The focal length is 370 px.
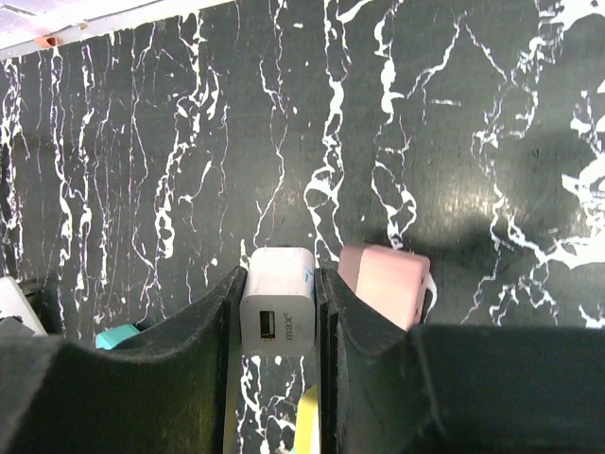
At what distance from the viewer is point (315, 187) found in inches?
9.60

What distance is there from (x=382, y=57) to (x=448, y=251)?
11.7 cm

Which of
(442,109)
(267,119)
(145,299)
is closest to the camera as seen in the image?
(442,109)

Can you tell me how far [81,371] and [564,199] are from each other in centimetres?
20.2

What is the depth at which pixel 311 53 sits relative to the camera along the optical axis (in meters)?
0.237

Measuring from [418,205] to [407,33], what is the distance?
0.096 m

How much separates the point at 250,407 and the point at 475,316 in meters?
0.186

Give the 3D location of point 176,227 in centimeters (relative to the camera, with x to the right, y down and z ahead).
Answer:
(-10.9, -0.3, 31.8)

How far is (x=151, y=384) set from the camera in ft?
0.158

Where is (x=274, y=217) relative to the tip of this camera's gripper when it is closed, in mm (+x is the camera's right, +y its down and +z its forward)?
(-12, -26, 113)

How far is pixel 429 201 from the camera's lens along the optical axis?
20.6 cm

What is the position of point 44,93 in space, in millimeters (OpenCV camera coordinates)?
(-293, -156, 417)

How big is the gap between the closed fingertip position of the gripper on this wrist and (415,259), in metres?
0.079

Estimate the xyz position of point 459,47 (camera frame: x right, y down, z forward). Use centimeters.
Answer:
(8.2, -9.5, 19.2)

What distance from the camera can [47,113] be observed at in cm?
41.8

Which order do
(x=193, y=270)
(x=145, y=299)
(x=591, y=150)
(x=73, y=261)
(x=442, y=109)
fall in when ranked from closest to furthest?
(x=591, y=150)
(x=442, y=109)
(x=193, y=270)
(x=145, y=299)
(x=73, y=261)

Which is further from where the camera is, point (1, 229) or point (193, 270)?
point (1, 229)

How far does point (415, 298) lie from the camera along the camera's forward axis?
189 mm

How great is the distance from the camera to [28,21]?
392 mm

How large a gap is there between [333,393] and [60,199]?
1.487ft

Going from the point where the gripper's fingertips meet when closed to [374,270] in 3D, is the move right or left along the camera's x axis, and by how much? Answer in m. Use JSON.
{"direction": "right", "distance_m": 0.046}

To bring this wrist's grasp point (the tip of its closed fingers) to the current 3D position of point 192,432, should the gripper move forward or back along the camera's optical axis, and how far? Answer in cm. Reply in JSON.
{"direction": "back", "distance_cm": 8.3}

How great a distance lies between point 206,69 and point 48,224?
0.297 metres

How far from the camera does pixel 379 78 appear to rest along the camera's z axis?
215 mm

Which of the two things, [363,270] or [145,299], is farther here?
[145,299]

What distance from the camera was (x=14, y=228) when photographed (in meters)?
0.485
